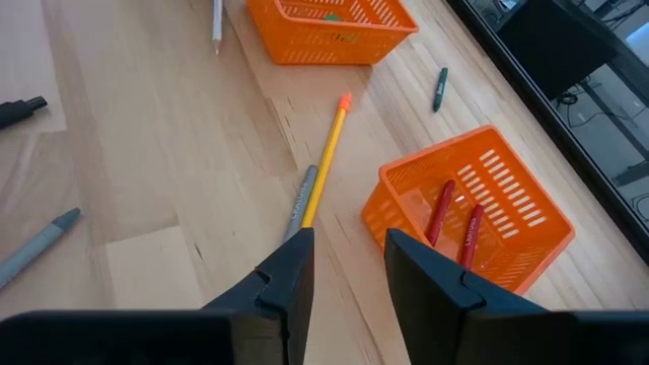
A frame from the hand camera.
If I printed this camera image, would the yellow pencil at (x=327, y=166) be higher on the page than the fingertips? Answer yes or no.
yes
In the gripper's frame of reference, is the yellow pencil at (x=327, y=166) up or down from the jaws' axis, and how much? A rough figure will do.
down 1 in
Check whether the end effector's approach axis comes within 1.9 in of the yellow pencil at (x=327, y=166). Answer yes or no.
yes
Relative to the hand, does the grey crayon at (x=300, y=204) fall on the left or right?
left
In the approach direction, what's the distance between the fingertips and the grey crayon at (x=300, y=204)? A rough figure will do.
roughly 5 in
